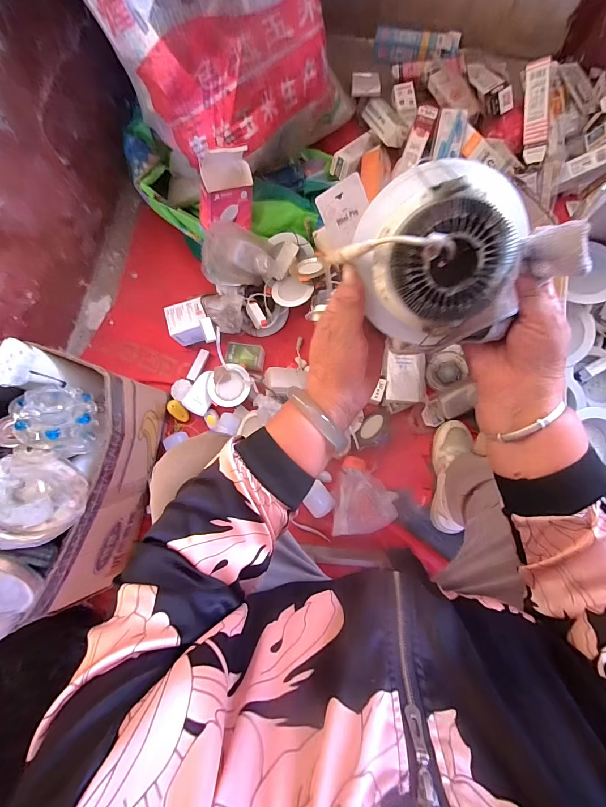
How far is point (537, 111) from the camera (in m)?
0.779
